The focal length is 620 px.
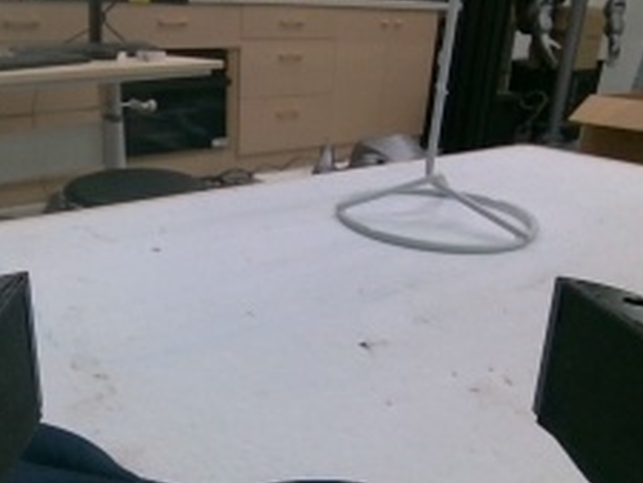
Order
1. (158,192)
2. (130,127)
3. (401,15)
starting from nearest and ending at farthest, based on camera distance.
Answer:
1. (158,192)
2. (130,127)
3. (401,15)

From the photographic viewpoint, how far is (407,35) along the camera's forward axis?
11.649 ft

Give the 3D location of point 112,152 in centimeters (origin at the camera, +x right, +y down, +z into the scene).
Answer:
(-69.2, -29.5, 199.8)

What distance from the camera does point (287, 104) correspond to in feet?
10.434

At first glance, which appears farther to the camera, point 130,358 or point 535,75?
point 535,75

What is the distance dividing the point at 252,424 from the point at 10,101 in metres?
2.530

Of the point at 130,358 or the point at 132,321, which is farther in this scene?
the point at 132,321

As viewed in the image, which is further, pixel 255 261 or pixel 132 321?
pixel 255 261

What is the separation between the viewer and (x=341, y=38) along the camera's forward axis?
3.275 meters

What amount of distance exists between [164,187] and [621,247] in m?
1.037

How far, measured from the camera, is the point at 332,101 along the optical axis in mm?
3362

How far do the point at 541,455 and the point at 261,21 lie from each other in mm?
2964

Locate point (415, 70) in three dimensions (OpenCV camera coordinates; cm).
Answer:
(51.0, -96.0, 367.0)

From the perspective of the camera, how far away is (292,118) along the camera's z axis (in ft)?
10.594

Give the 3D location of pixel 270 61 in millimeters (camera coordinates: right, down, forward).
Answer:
(-259, -867, 3045)

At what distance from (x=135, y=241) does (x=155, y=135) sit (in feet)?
8.341

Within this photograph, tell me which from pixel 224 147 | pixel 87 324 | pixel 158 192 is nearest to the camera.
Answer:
pixel 87 324

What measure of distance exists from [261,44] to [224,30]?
0.215 m

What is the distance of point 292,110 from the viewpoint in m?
3.212

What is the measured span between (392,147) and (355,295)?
7.980 ft

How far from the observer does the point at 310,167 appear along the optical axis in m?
3.345

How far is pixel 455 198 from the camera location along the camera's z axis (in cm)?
51.1

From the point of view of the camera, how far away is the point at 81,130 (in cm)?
192.9
